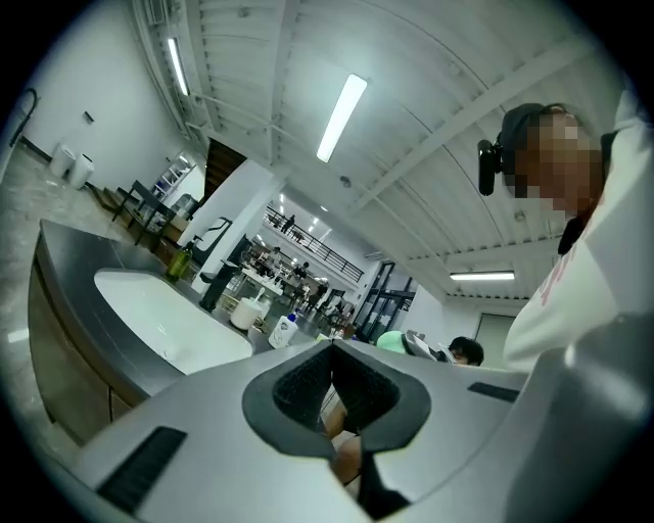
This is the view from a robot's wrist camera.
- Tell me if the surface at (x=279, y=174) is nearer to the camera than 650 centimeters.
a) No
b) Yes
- b
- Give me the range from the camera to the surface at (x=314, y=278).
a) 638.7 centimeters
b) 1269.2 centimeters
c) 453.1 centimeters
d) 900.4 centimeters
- c
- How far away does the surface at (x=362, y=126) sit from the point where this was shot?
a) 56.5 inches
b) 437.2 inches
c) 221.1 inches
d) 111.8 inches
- a
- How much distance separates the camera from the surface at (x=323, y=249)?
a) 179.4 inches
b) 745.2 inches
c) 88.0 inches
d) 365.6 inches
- a
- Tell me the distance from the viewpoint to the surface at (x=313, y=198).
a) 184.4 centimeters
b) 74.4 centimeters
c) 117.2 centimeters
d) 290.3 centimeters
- d
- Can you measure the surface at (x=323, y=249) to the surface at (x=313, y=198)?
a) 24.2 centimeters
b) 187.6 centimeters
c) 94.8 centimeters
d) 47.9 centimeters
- b
